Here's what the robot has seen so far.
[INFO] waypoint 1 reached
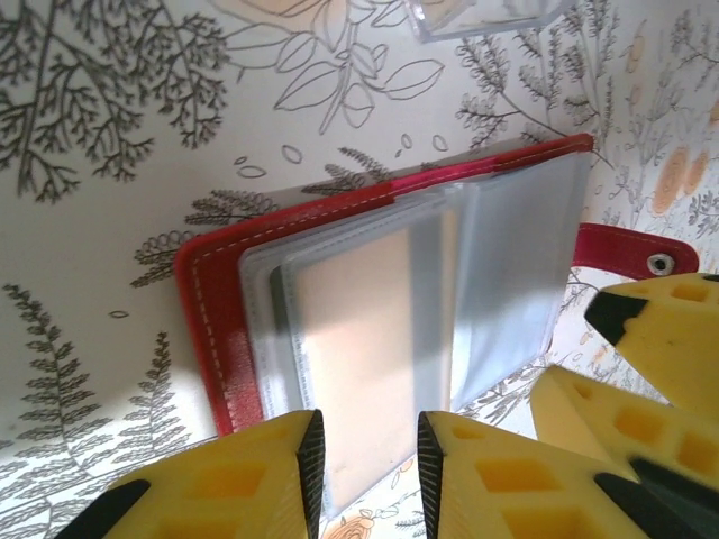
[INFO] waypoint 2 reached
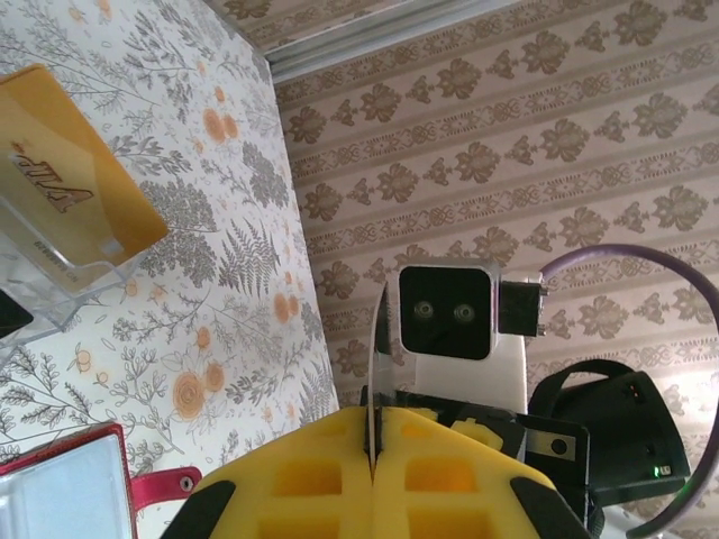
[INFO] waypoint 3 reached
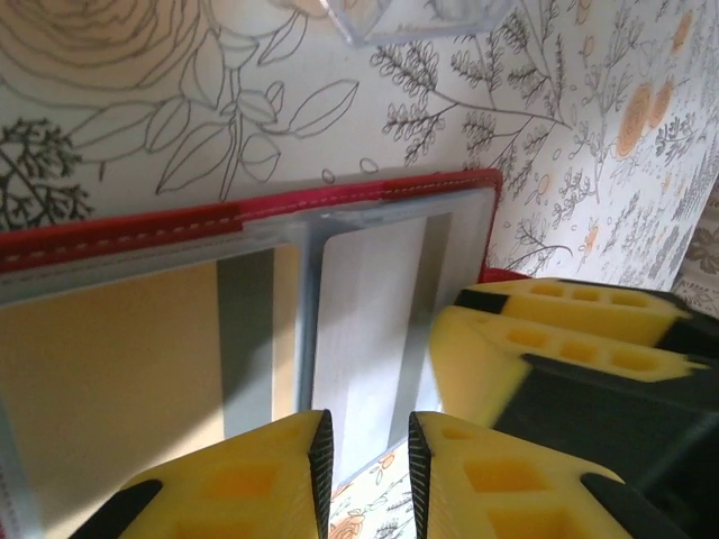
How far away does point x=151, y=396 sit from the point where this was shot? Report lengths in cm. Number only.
8.2
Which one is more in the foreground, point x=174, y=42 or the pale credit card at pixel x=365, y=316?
point x=174, y=42
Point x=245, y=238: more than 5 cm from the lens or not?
yes
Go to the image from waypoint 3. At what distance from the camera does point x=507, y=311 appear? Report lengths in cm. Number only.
14.0
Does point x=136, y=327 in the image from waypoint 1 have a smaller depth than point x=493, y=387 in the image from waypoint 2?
yes
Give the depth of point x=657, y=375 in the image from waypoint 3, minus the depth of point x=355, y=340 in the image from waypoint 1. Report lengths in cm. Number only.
-2.5
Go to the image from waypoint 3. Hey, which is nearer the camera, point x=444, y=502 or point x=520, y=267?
point x=444, y=502
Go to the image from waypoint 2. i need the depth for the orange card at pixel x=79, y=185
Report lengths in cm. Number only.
19.0
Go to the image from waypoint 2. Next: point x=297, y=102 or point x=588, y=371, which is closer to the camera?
point x=588, y=371
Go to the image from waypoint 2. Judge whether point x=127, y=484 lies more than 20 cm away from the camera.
yes
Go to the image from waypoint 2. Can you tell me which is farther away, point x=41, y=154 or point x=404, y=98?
point x=404, y=98
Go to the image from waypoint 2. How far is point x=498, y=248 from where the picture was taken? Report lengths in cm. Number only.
70.2
